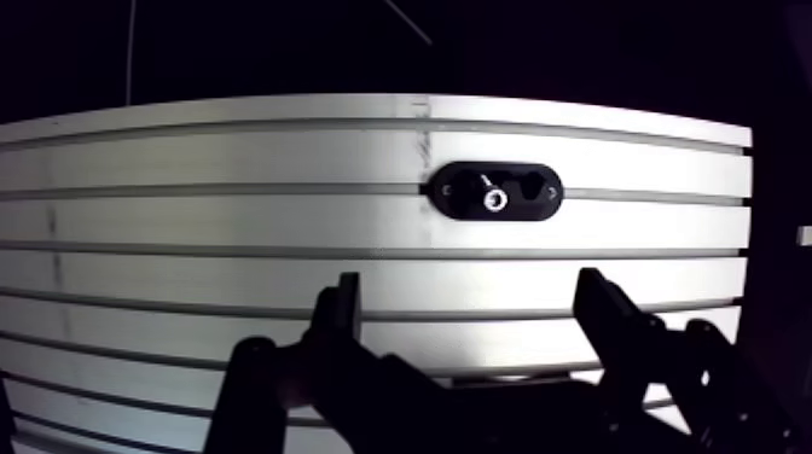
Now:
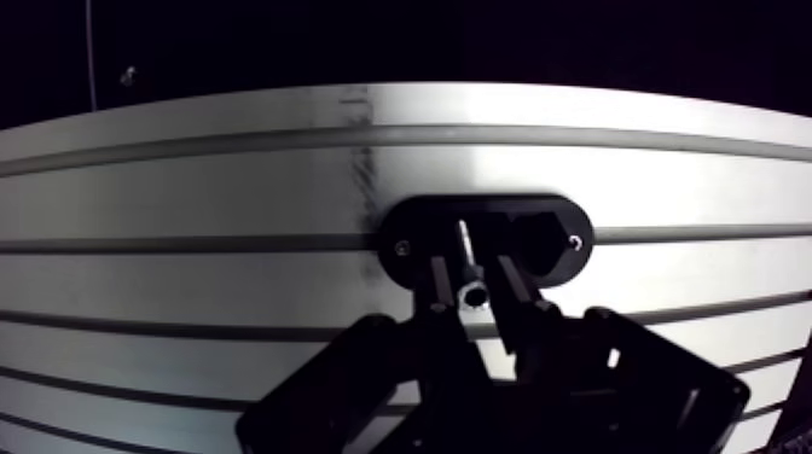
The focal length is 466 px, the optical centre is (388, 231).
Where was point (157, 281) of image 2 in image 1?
[274, 215]
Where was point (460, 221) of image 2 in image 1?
[483, 175]
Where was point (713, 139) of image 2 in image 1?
[642, 135]
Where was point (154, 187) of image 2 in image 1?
[283, 148]
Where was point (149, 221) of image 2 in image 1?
[275, 171]
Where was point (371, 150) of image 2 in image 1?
[429, 133]
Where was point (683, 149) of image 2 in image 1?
[620, 140]
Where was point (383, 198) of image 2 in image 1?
[435, 162]
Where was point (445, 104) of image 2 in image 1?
[472, 108]
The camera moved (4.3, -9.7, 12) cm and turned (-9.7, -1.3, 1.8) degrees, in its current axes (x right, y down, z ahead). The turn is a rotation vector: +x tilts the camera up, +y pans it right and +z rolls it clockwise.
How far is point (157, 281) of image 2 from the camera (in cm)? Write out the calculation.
In image 1: (274, 215)
Lens distortion: too large to triangulate
Estimated depth ≈ 22.7 cm
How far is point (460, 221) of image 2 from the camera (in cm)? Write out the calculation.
In image 1: (483, 175)
Lens distortion: small
Without the rotation = (483, 175) rotated by (9.7, 1.3, -1.8) degrees = (495, 89)
Disparity in y = 89 − 221 = -132 px
Pixels from centre = 89 − 231 = -142 px
Depth = (focal length × move down − pixels from centre × move ahead) / disparity = (466 × (-9.7) − (-142) × 12) / (-132) = (-4520.2 − (-1704)) / (-132) = -2816.2 / (-132) = 21.3 cm
